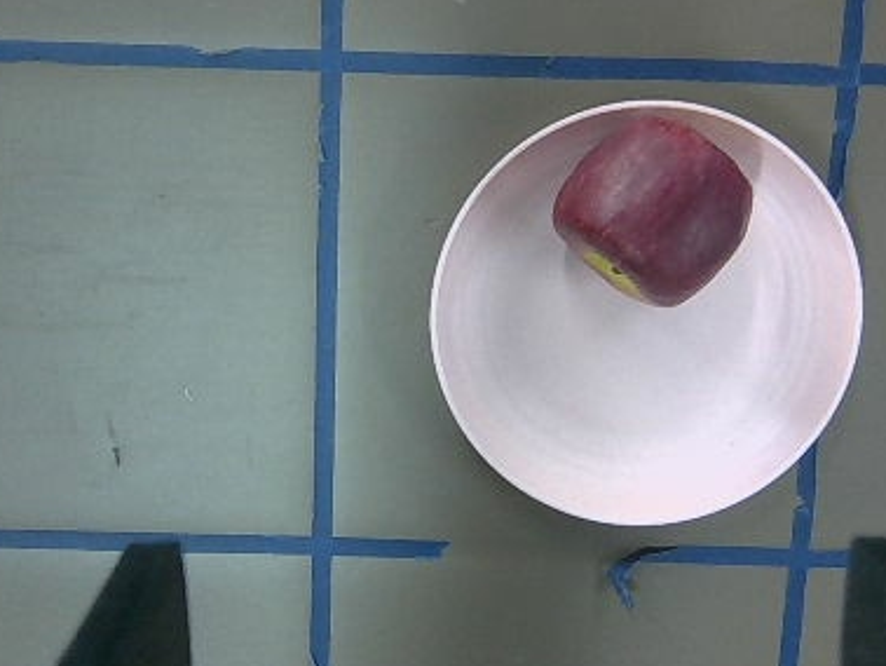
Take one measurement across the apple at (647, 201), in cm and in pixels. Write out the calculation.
Real size ≈ 7.1 cm
Edge pixels: (589, 153), (723, 264)
Size in the image = √((723 - 589)² + (264 - 153)²) = 174 px
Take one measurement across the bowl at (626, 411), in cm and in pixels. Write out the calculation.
Real size ≈ 19.5 cm
Edge pixels: (430, 313), (861, 313)
Size in the image = 861 - 430 = 431 px
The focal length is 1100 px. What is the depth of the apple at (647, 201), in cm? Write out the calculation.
Depth = focal length · real size / size in the image = 1100 · 7.1 / 174 = 44.9 cm
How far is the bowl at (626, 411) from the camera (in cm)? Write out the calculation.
Depth = focal length · real size / size in the image = 1100 · 19.5 / 431 = 49.8 cm
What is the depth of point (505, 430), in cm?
51.6
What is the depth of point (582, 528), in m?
0.542
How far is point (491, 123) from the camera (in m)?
0.505
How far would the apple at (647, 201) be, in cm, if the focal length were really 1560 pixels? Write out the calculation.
Depth = focal length · real size / size in the image = 1560 · 7.1 / 174 = 63.7 cm
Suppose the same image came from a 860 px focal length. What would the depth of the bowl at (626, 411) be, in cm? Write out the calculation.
Depth = focal length · real size / size in the image = 860 · 19.5 / 431 = 38.9 cm
